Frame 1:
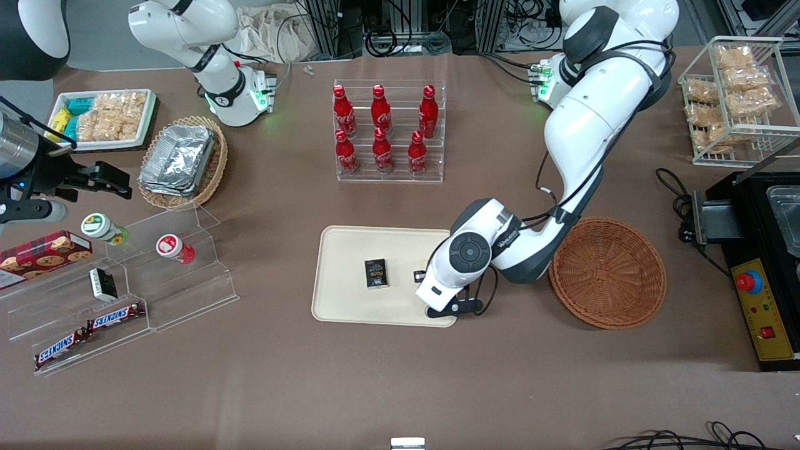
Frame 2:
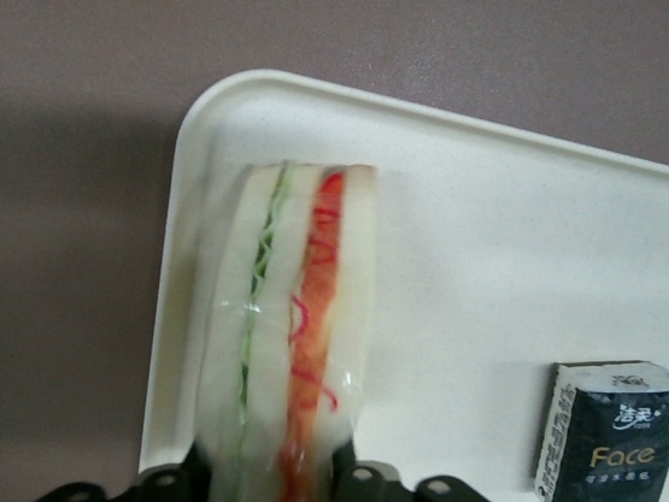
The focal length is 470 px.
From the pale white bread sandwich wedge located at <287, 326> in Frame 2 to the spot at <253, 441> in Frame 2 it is 3.1 cm.
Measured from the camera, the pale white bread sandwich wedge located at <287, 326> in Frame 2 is 13.2 cm away.
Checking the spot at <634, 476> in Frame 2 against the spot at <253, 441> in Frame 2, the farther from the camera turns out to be the spot at <634, 476> in Frame 2.
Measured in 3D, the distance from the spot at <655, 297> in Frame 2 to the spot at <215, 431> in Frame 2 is 21.6 cm.
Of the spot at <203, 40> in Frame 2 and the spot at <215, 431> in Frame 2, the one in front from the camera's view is the spot at <215, 431> in Frame 2.
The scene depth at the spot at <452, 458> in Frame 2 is 23.8 cm.
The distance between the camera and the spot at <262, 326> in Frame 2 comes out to 13.3 cm.
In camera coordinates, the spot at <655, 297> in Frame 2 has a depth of 22.6 cm.
